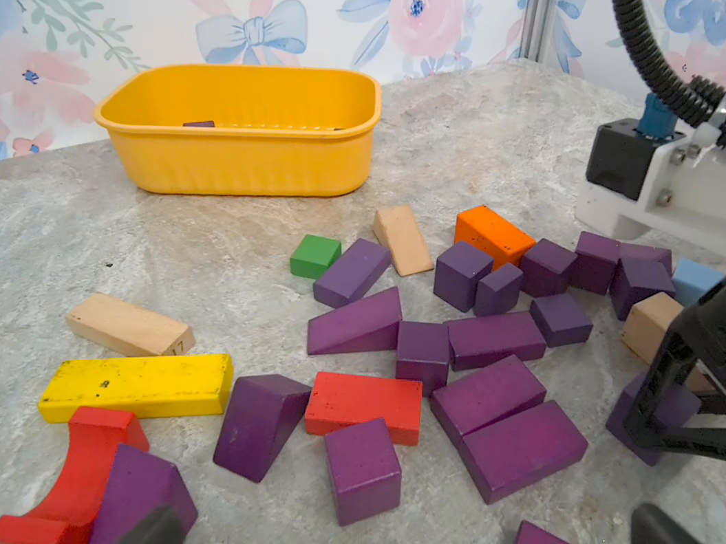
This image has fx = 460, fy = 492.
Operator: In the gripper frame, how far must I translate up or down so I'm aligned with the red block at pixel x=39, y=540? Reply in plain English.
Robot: The gripper's vertical error to the red block at pixel x=39, y=540, expressed in its own frame, is 8.2 centimeters down.
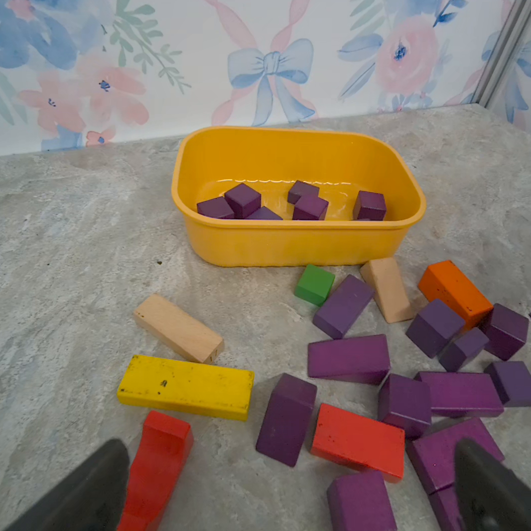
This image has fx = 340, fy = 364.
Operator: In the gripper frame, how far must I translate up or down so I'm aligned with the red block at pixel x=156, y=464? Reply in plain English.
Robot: The gripper's vertical error to the red block at pixel x=156, y=464, expressed in its own frame, is 10.7 centimeters down.
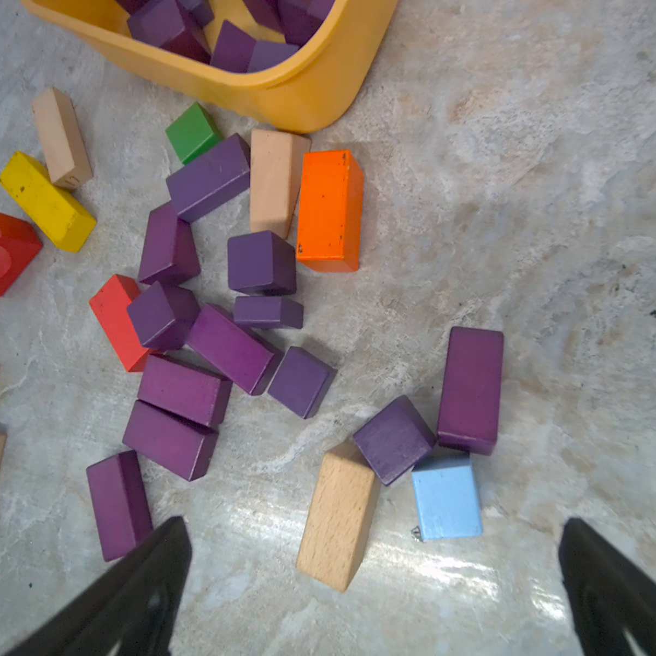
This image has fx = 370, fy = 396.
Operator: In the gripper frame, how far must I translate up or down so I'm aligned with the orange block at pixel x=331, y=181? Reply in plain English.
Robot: The gripper's vertical error to the orange block at pixel x=331, y=181, expressed in its own frame, is 6.3 centimeters up.
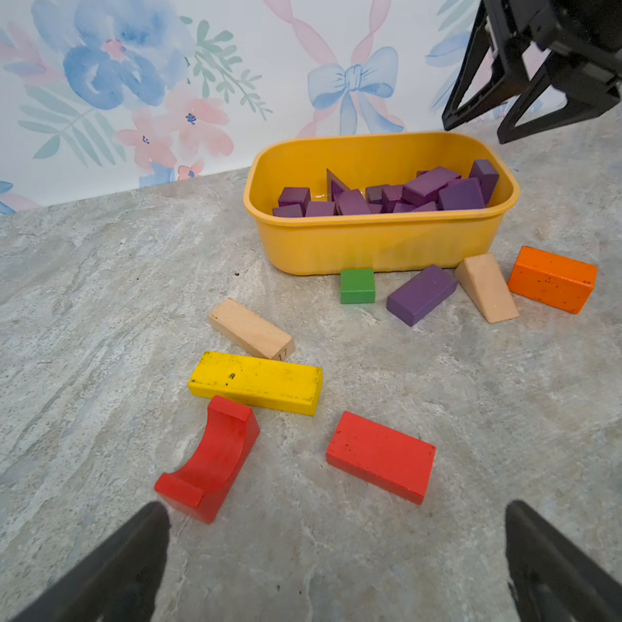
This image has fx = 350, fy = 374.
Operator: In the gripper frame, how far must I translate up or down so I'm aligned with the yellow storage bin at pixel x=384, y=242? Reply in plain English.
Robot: The gripper's vertical error to the yellow storage bin, expressed in its own frame, is 0.5 centimeters up.
